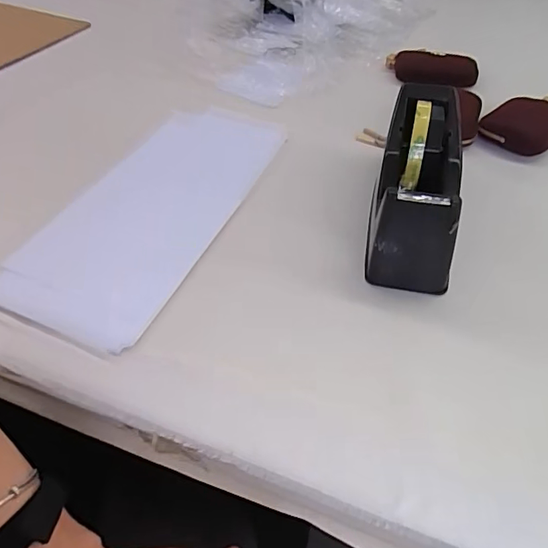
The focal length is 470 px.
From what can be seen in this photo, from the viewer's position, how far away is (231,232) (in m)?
0.452

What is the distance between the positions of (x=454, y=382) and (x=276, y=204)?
0.785 ft

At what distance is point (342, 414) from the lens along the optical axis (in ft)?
1.100

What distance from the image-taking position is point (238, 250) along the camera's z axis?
1.429 ft

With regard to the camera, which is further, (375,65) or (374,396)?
(375,65)

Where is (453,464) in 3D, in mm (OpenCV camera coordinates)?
(114, 120, 304)

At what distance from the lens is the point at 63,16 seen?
0.801m

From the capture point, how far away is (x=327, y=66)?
0.650 meters

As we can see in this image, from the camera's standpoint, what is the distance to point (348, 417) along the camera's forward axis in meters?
0.334

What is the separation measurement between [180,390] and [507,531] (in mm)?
226

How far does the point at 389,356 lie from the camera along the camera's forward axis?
360 millimetres

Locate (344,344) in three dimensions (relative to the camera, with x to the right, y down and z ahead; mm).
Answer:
(55, 54, 370)

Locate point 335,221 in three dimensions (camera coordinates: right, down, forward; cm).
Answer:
(5.9, -5.0, 44.8)

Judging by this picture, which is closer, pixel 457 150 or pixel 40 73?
pixel 457 150

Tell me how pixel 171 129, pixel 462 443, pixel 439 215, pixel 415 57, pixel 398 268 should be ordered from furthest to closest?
pixel 415 57 > pixel 171 129 > pixel 398 268 > pixel 439 215 > pixel 462 443

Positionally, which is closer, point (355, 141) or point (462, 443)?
point (462, 443)

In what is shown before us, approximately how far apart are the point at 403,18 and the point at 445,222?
2.025ft

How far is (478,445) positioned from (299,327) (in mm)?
151

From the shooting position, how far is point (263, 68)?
2.188 ft

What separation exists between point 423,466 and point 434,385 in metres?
0.058

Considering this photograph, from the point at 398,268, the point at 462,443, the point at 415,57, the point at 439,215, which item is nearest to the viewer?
the point at 462,443

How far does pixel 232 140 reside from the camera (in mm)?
533

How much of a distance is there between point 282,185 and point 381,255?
0.540 feet
